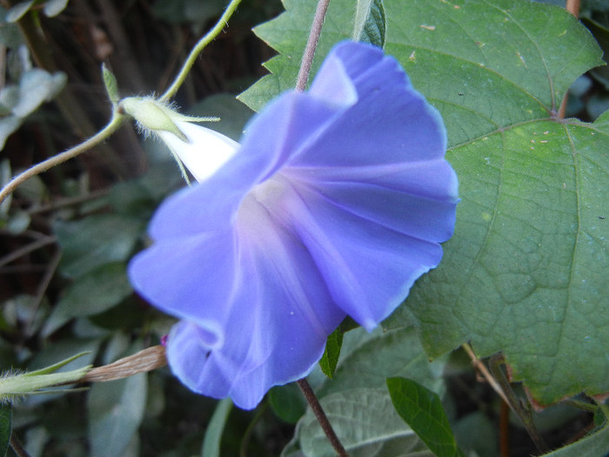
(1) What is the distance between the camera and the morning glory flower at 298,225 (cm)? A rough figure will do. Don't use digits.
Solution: Seventeen centimetres
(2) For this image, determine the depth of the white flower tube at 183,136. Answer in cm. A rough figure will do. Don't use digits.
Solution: Seventeen centimetres
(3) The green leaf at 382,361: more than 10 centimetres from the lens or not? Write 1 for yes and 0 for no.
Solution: 1
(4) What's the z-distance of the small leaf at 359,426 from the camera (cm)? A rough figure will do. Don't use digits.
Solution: Twenty-two centimetres
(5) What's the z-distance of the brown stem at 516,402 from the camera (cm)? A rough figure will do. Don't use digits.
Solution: Twenty-one centimetres
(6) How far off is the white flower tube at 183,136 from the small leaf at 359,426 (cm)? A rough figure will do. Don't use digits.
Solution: Nine centimetres
